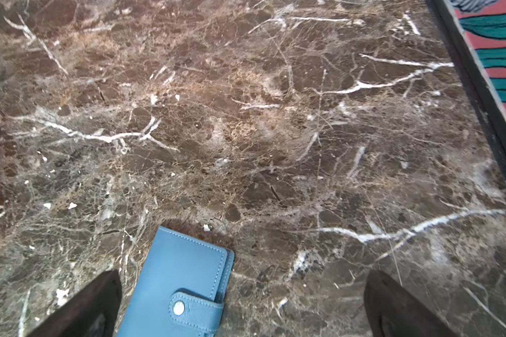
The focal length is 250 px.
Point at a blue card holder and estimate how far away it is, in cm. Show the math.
Pixel: (176, 305)
Edge pixels: (134, 290), (220, 320)
Size in pixels = sqrt((220 - 134)**2 + (320 - 290)**2) = 91 px
Real size ~ 8.1 cm
Depth = focal length * real size / size in pixels = 250 * 8.1 / 91 = 22.3 cm
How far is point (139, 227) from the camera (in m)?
0.257
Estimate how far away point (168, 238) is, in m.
0.238
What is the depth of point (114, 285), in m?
0.089
